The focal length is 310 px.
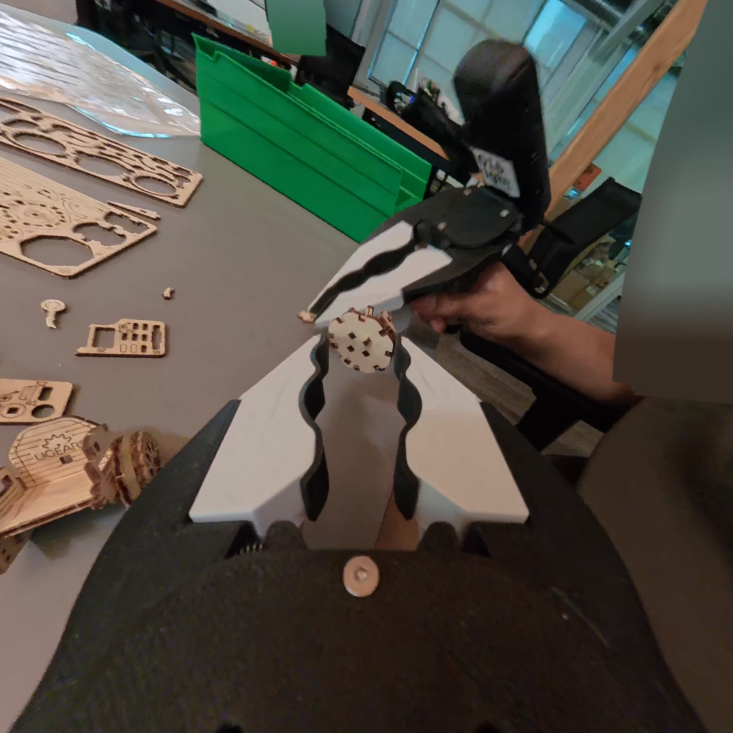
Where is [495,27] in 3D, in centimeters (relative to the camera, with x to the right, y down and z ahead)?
(197.8, -520.1, 472.1)

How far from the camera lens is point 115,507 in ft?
0.411

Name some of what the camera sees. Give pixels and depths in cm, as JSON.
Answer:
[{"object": "grey table", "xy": [246, 254], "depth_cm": 28.5}, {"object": "partly built wooden model", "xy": [59, 476], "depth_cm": 11.6}, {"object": "plastic bag", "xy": [79, 79], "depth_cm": 37.6}, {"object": "green bin", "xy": [301, 146], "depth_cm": 36.9}]

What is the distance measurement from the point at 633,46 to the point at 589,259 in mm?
2552

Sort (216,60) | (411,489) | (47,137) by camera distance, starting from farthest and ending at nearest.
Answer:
(216,60) > (47,137) > (411,489)

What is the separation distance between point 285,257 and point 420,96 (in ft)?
4.607

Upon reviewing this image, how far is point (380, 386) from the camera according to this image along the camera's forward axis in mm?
245

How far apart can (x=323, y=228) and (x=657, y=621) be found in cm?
43.9

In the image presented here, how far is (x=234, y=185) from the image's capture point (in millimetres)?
372

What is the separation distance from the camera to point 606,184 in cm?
177.1

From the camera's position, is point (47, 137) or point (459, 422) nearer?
point (459, 422)

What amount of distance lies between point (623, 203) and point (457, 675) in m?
2.242

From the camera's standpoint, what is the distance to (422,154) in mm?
1413

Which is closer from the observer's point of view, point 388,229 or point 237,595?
point 237,595

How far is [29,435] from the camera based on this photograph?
0.360 feet

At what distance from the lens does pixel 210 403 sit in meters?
0.173

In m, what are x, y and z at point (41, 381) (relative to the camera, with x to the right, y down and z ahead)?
(-0.148, 0.007, 0.140)

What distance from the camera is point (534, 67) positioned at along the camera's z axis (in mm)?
150
